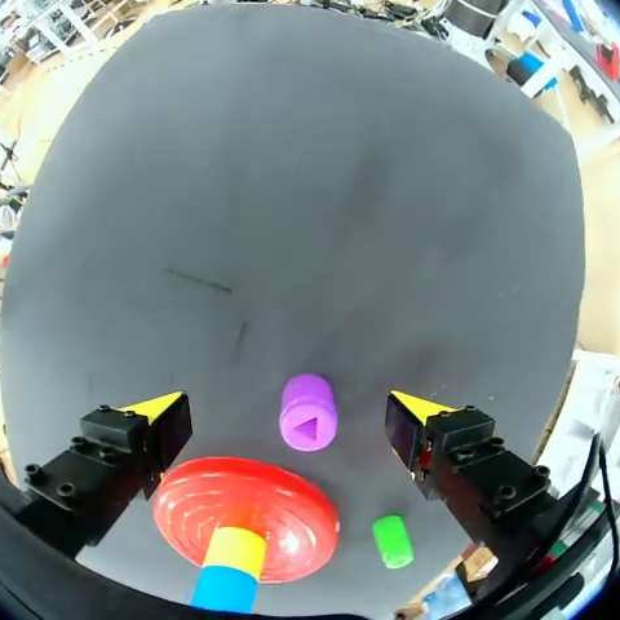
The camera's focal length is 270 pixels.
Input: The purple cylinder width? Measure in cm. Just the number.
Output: 3.0
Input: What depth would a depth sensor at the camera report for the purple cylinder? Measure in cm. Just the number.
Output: 14.0
